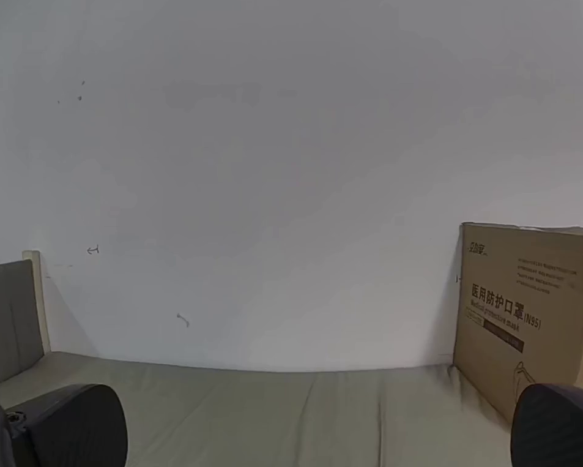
* **nearest pick (point (488, 384), point (345, 267)):** point (488, 384)
* **sensor-to-point (364, 66) distance:** 103cm
* **depth to point (419, 250):** 107cm
